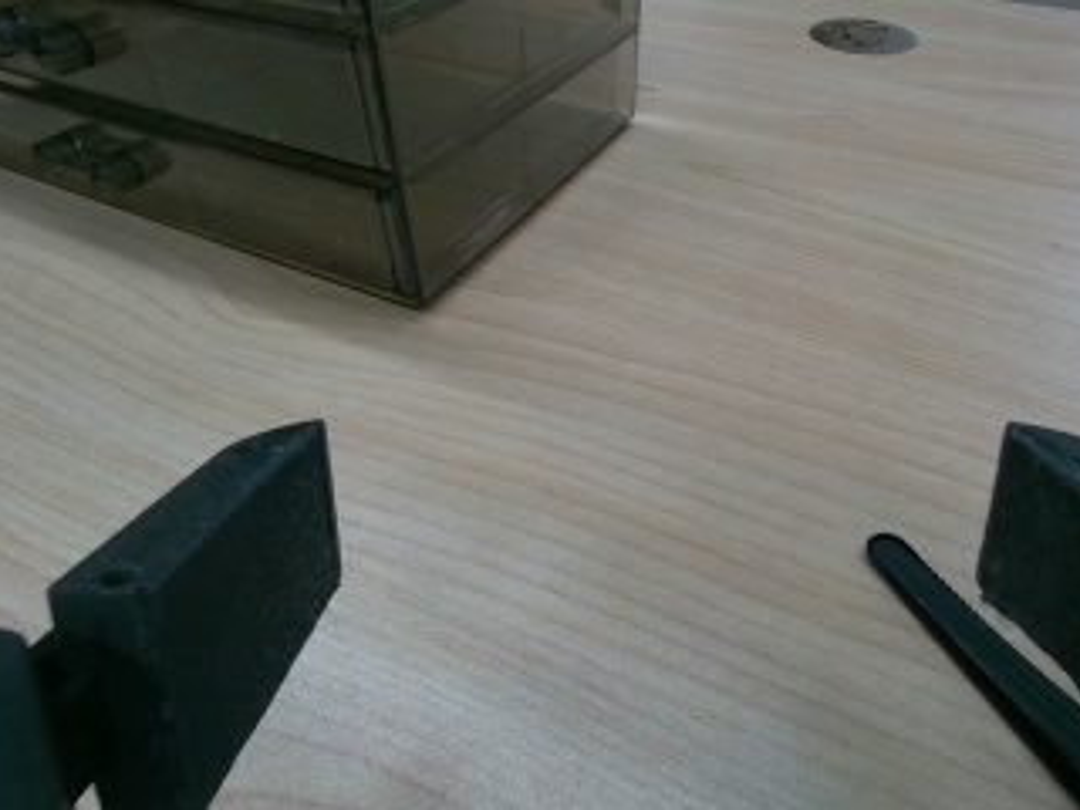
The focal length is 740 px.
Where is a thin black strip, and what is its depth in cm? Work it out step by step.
Location: (973, 659)
Edges: (993, 705), (1035, 665)
Span in the image = √((1035 − 993)² + (705 − 665)²) = 58 px
True span ≈ 1.0 cm
Distance = focal length × true span ÷ span in the image = 740 × 1.0 ÷ 58 = 12.8 cm
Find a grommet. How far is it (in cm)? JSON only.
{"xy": [862, 35], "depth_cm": 34.5}
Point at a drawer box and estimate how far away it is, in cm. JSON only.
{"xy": [298, 116], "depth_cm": 17.2}
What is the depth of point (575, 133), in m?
0.238
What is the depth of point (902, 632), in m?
0.130
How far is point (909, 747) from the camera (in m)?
0.116
